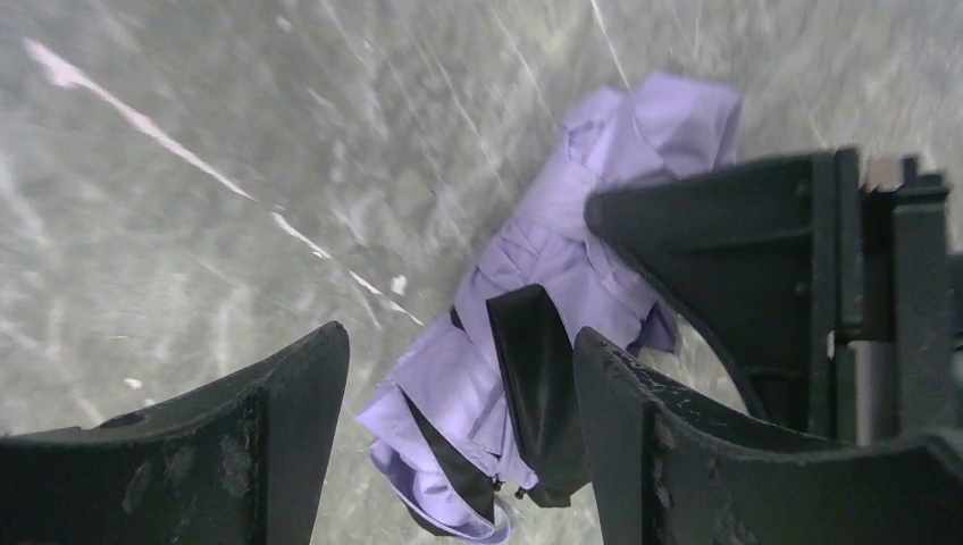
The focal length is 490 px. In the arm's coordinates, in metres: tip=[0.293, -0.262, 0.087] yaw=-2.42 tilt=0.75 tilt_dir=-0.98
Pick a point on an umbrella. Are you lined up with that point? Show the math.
Umbrella: at (469, 414)
Going straight down, the gripper lands at: (445, 286)
Gap right in the image: about 0.005 m
Gap up in the image: about -0.038 m
Image right, in the arm's axes = (cos(yaw), sin(yaw)) = (cos(-2.42), sin(-2.42)) = (-0.751, -0.661)
Image up, in the arm's axes = (-sin(yaw), cos(yaw)) = (0.661, -0.751)
Move = gap right * image right + gap up * image up = 0.005 * (-0.751, -0.661) + (-0.038) * (0.661, -0.751) = (-0.029, 0.025) m
Goal = tip + move = (0.293, -0.262) + (-0.029, 0.025) = (0.264, -0.237) m
Length of the move = sqrt((-0.029)^2 + 0.025^2) = 0.038 m
Lined up (within 0.02 m)? 0.038 >= 0.02, so no
